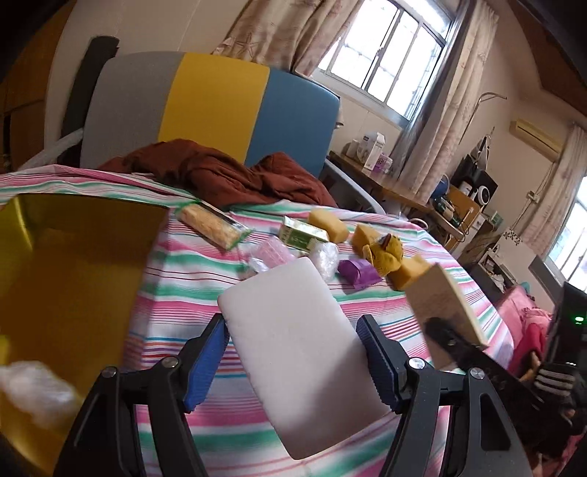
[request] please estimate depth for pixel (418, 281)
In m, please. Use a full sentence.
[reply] The camera is separated from pixel (418, 281) by 0.199 m.
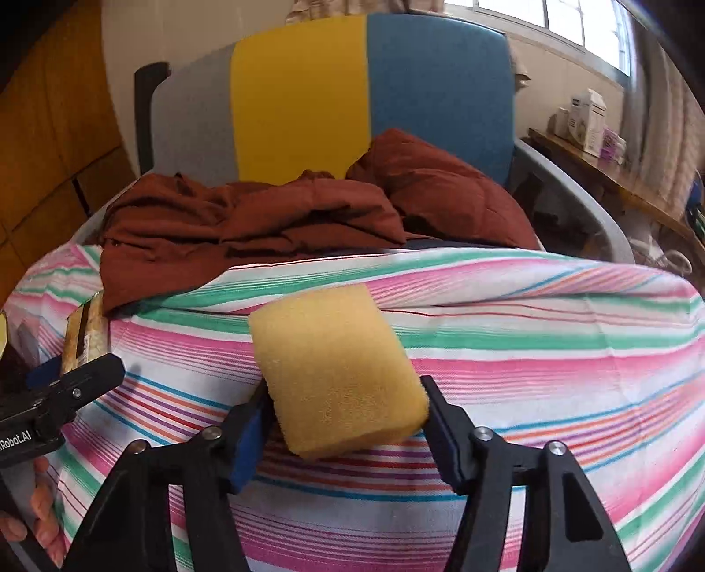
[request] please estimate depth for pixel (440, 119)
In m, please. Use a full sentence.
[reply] The camera is separated from pixel (440, 119) by 0.503 m.
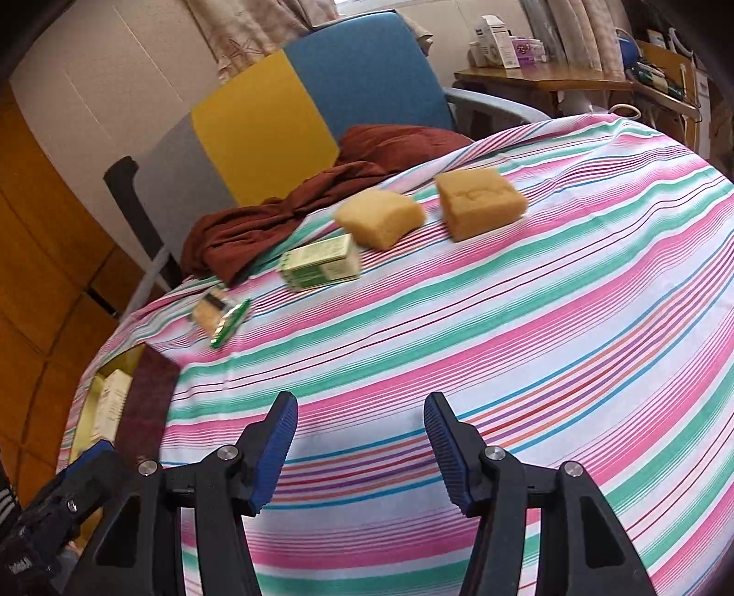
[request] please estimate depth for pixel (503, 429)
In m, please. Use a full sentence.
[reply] The camera is separated from pixel (503, 429) by 0.122 m.
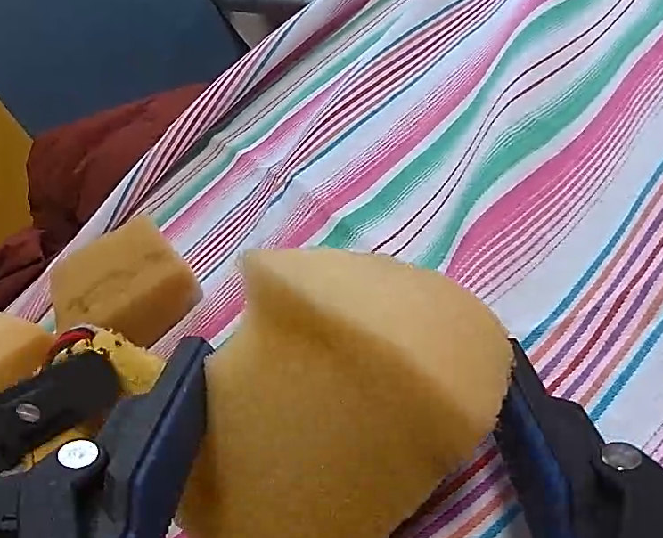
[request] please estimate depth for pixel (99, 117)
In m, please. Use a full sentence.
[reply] The camera is separated from pixel (99, 117) by 0.573 m.
